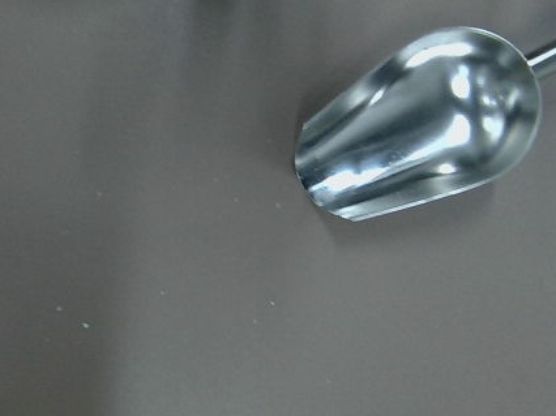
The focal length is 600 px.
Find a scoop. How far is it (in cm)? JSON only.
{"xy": [444, 115], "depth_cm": 37.7}
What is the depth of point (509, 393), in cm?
39.1
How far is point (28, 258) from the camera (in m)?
0.376
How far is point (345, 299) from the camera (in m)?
0.388
